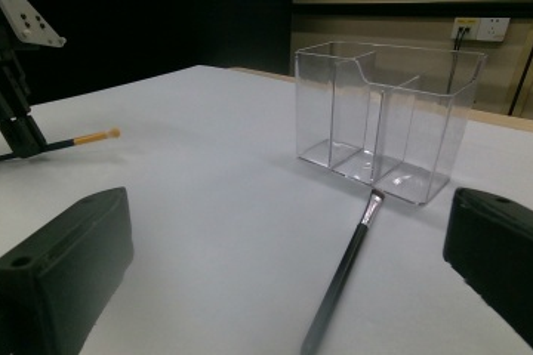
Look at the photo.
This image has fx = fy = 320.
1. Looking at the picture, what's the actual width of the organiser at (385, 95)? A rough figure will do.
Close to 13 centimetres.
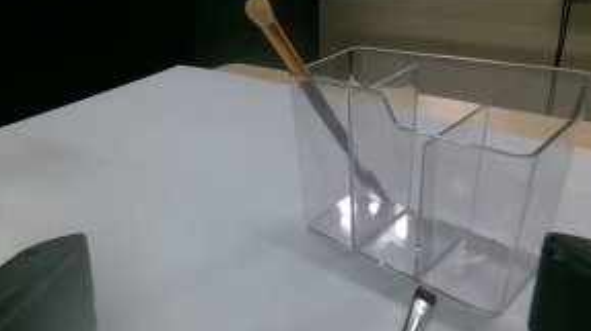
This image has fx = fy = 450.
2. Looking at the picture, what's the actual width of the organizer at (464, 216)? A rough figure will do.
Close to 13 centimetres.
